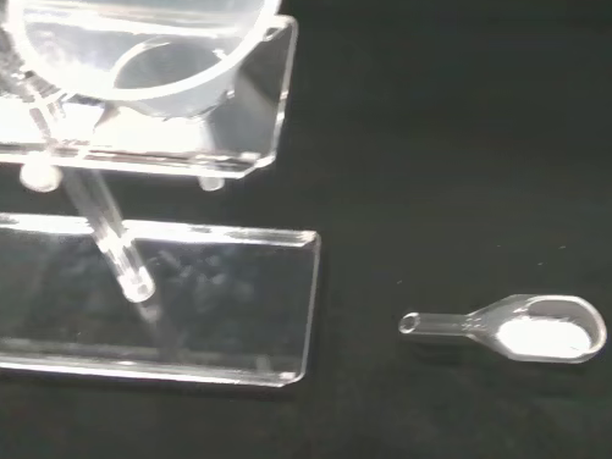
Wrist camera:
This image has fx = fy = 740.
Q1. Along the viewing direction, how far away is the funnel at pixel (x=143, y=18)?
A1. The depth is 28.4 centimeters.

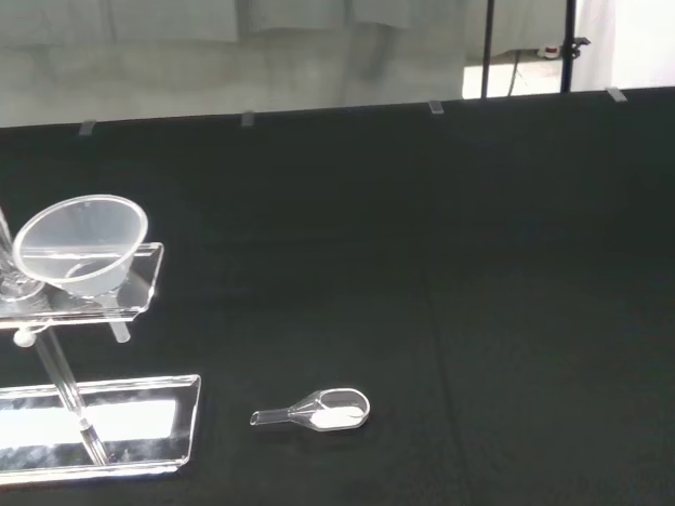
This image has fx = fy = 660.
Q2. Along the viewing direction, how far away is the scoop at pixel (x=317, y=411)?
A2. The depth is 58.7 centimeters.

